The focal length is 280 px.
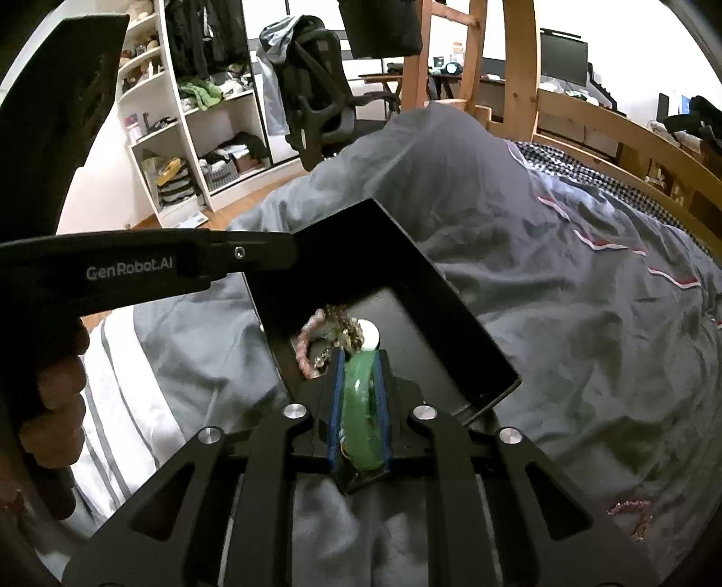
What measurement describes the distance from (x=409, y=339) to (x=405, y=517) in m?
0.136

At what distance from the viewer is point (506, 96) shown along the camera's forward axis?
553 mm

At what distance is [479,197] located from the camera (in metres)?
0.240

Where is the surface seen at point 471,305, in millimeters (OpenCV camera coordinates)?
(97, 12, 232)

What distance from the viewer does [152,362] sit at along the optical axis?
0.185 m

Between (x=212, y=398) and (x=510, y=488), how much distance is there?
195mm

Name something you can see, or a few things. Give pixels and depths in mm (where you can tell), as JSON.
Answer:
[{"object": "green bangle", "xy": [361, 398]}, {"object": "pink bead bracelet", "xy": [307, 342]}, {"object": "brownish bead strand", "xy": [343, 324]}, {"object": "pale disc", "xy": [367, 339], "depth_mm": 217}]

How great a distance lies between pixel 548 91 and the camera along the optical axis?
46.1 centimetres

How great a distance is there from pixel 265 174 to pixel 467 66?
166.6cm

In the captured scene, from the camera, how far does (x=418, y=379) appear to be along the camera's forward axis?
0.199 m

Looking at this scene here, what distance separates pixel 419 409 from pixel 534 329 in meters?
0.171

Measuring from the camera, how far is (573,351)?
0.175 m

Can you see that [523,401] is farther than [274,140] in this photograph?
No

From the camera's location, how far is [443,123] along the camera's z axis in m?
0.231

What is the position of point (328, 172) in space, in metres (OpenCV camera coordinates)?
(-0.030, -0.111, 0.243)

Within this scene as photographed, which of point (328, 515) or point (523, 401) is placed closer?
point (328, 515)

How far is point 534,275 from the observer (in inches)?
9.28

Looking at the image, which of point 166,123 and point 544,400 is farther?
point 166,123
